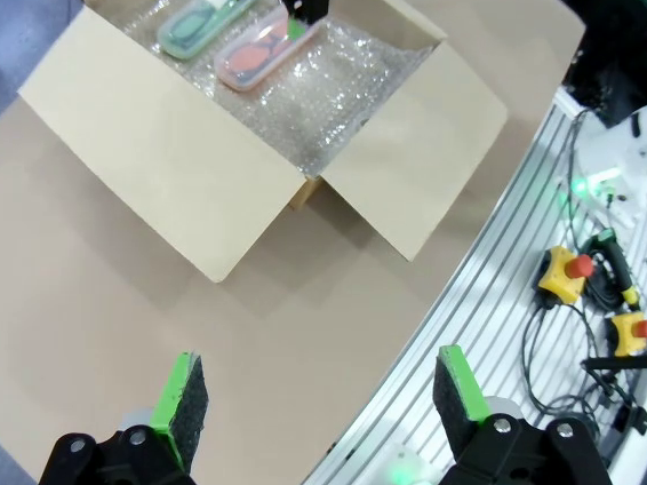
(1) Tell me if the box at column 178, row 149 is beyond 27cm from the camera. Return a boolean.
Solution: true
(2) Between point column 213, row 386 and the box at column 178, row 149, what's the distance, in cm?
Solution: 24.8
(3) depth from camera for point column 306, row 243
(Unit: cm)
Solution: 47.0
(4) Out of point column 320, row 426 and point column 141, row 72, which one is the farther away?
Solution: point column 320, row 426
(5) Depth-wise, point column 213, row 386 or point column 358, row 37: which comes first?
Solution: point column 213, row 386
